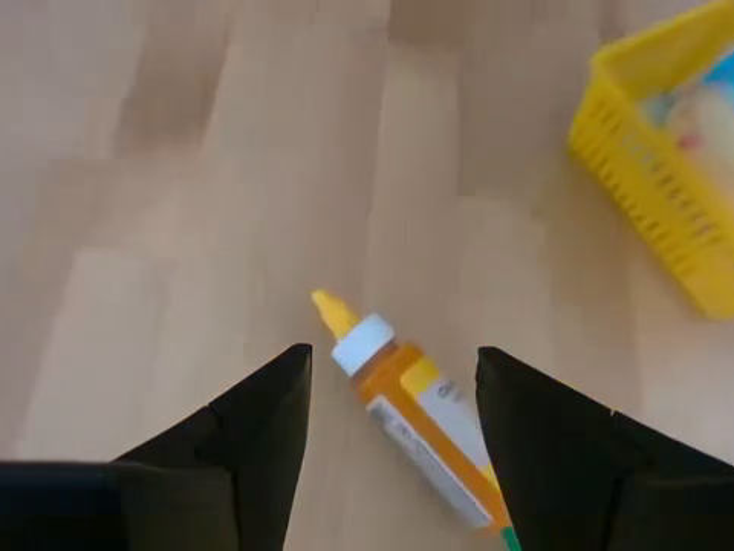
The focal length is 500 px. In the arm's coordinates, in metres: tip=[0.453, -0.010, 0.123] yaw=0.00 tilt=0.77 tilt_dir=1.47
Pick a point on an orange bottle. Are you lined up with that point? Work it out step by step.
Orange bottle: at (418, 421)
Spot straight below the gripper: (342, 433)
Gap right in the picture ≈ 0.027 m
Gap up in the picture ≈ 0.001 m
Picture right, in the arm's axes = (cos(yaw), sin(yaw)) = (cos(0.00), sin(0.00)) = (1.000, 0.000)
Picture up, in the arm's axes = (-sin(yaw), cos(yaw)) = (0.000, 1.000)
Move = gap right · picture right + gap up · picture up = 0.027 · (1.000, 0.000) + 0.001 · (0.000, 1.000) = (0.027, 0.001) m
New position = tip + move = (0.453, -0.010) + (0.027, 0.001) = (0.480, -0.009) m
Length of the move = √(0.027² + 0.001²) = 0.027 m
Lined up (within 0.02 m)? 0.027 ≥ 0.02, so no
